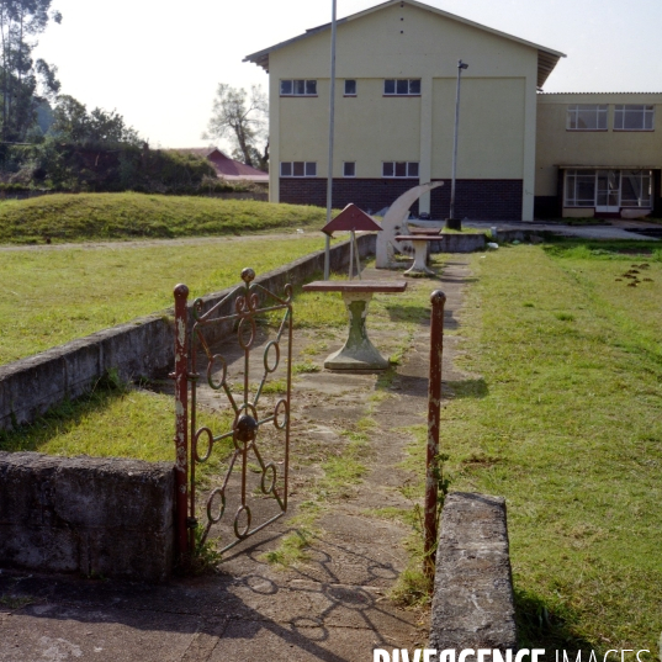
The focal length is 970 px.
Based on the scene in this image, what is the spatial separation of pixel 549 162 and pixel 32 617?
116 ft

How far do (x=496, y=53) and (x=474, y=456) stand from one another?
96.1 feet

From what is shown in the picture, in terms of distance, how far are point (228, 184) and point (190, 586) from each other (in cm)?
3394

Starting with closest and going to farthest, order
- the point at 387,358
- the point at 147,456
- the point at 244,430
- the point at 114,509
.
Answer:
the point at 114,509 < the point at 244,430 < the point at 147,456 < the point at 387,358

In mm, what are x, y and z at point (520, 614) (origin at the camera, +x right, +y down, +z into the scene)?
(649, 970, 3339)

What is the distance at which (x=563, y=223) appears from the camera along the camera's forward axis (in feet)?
104

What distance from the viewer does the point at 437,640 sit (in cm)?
256

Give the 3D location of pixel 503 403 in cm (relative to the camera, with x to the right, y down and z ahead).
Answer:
(113, 48, 636)

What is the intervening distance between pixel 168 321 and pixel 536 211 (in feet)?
101

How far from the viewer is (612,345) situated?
8646 mm

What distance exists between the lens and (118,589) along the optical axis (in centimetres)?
320

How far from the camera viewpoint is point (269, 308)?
4134 mm

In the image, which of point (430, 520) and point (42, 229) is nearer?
point (430, 520)

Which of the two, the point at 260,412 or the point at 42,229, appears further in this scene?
the point at 42,229

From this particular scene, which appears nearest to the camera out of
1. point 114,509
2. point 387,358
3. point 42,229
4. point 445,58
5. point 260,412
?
point 114,509

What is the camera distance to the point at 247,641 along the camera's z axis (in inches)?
113

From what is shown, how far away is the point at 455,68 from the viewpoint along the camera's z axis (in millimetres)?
32218

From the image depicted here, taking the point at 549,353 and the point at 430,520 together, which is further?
the point at 549,353

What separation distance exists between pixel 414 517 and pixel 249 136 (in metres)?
58.7

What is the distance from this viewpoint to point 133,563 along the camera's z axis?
324 cm

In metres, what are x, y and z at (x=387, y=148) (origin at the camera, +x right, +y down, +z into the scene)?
(1.93, -6.20, 32.90)

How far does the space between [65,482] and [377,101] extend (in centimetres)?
3092

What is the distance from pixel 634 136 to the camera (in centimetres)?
3638
